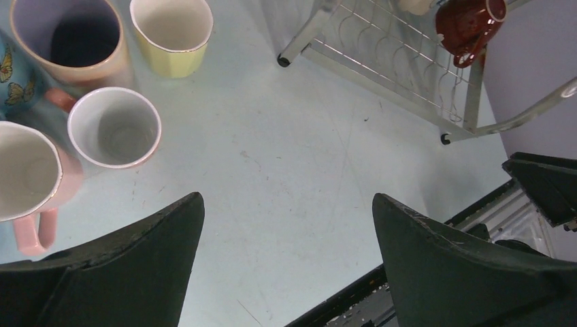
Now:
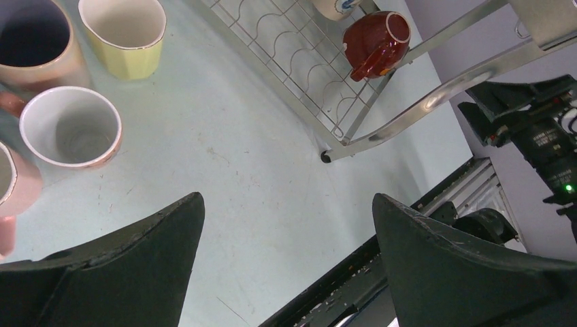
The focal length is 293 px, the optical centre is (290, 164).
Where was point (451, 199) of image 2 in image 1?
[484, 222]
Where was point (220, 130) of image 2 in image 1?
[255, 133]
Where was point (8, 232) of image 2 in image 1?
[51, 222]
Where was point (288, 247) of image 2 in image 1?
[312, 257]
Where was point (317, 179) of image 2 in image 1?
[347, 190]
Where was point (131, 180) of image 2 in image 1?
[165, 177]
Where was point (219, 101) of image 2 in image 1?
[256, 104]
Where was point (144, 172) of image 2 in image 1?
[178, 170]
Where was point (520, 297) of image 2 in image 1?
on the gripper
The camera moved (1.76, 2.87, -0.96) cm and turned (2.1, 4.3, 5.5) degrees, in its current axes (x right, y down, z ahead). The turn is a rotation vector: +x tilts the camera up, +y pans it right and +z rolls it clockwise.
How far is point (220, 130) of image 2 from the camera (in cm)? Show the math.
Same point in image 1: (255, 133)
Lens distortion: small
Corrected for the turn = (255, 133) rotated by (-2.1, -4.3, -5.5) degrees = (230, 148)
Disparity in y = 148 - 130 = 18 px
Pixels from centre = 148 - 164 = -16 px
Depth = (focal length · move down - pixels from centre · move ahead) / disparity = (293 · 2.87 - (-16) · (-0.96)) / 18 = (840.91 - 15.36) / 18 = 825.55 / 18 = 45.9 cm
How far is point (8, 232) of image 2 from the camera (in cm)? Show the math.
Same point in image 1: (51, 222)
Lens distortion: small
Corrected for the turn = (51, 222) rotated by (-2.1, -4.3, -5.5) degrees = (17, 263)
Disparity in y = 263 - 232 = 31 px
Pixels from centre = 263 - 164 = 99 px
Depth = (focal length · move down - pixels from centre · move ahead) / disparity = (293 · 2.87 - 99 · (-0.96)) / 31 = (840.91 - (-95.04)) / 31 = 935.95 / 31 = 30.2 cm
